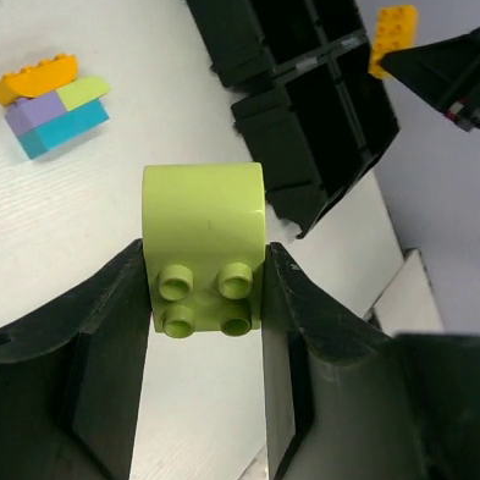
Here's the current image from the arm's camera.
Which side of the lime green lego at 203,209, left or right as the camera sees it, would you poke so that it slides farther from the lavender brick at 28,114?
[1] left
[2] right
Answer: [1] left
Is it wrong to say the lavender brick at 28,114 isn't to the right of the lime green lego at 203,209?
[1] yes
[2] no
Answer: [2] no
